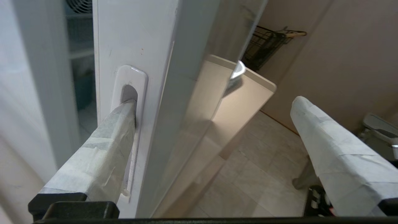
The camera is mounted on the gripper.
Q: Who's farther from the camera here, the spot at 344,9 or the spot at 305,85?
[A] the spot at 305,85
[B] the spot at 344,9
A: A
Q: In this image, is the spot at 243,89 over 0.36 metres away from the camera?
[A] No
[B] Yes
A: B
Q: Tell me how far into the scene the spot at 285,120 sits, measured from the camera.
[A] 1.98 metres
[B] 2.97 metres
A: A
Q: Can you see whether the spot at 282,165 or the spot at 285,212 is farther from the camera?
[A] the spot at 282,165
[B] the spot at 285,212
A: A
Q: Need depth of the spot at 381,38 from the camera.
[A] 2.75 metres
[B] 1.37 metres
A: B
